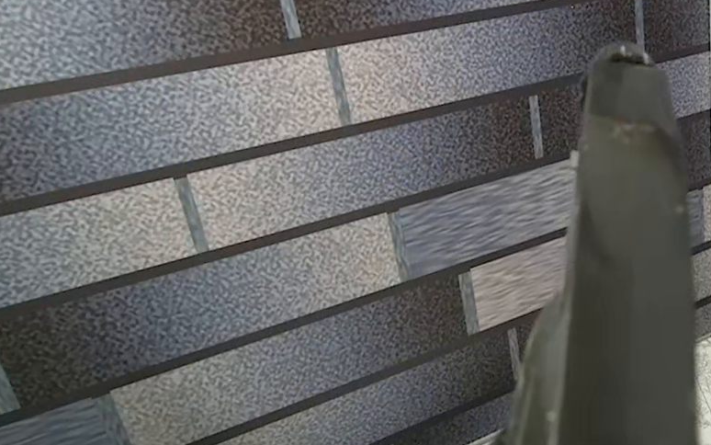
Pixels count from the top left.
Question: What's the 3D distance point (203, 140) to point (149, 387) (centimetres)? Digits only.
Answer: 23.2

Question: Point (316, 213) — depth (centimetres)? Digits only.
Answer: 66.1

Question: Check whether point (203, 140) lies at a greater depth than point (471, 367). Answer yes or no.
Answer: no

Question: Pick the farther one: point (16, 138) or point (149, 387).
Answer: point (149, 387)

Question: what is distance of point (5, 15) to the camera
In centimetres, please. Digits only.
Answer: 56.8

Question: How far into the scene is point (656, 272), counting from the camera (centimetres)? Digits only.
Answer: 7.1

